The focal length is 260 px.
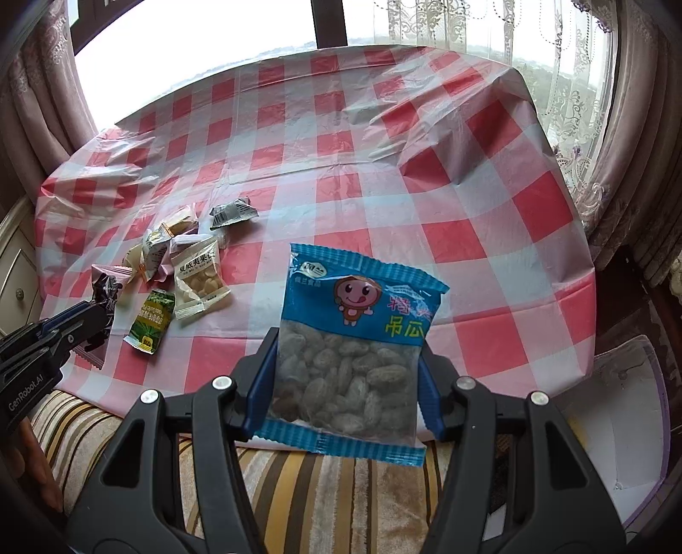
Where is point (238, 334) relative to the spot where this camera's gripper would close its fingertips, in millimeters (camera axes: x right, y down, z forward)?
(-92, 22, 75)

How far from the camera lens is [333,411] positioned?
94 mm

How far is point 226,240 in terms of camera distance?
28.0cm

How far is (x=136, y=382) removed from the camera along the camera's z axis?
17.3cm

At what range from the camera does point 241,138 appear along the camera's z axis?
41.5 cm

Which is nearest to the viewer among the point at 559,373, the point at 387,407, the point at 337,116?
the point at 387,407

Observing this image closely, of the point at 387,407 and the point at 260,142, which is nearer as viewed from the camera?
the point at 387,407

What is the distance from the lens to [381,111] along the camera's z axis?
0.369 metres

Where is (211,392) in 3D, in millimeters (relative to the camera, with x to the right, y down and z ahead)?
(-44, 42, 71)

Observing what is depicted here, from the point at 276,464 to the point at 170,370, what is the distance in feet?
0.438

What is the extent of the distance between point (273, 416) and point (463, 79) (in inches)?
15.86

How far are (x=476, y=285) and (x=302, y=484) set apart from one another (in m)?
0.202

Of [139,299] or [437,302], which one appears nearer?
[437,302]

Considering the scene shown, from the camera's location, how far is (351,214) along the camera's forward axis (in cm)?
28.5

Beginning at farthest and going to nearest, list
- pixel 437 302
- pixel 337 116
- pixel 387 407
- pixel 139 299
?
pixel 337 116 > pixel 139 299 > pixel 437 302 > pixel 387 407

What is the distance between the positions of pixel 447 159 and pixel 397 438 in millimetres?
296

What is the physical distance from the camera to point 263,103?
1.388ft

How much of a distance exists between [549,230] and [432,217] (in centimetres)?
12.9

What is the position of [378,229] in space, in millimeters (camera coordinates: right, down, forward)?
(34, -37, 265)

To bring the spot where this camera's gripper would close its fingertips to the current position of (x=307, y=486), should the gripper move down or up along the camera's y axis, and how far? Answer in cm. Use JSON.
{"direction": "down", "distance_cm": 8.5}

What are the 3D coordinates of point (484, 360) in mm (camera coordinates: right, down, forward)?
(104, 72, 168)

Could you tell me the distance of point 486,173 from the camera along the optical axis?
254mm

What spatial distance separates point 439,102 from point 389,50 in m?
0.258

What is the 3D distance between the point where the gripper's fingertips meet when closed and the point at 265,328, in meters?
0.103

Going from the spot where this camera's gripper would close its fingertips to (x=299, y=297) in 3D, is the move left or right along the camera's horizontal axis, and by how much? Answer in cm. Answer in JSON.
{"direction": "left", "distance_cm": 2.2}

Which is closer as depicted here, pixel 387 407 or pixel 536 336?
pixel 387 407

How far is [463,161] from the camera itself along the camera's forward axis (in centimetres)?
27.0
